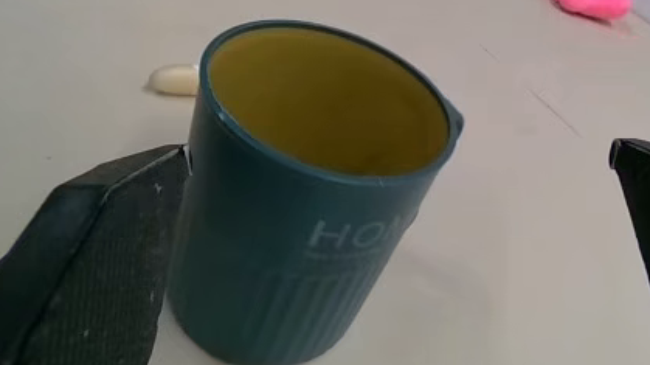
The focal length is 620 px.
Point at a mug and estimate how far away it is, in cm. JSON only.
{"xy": [317, 215], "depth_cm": 15.6}
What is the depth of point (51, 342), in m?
0.058
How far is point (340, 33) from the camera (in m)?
0.206
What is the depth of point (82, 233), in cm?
6.5
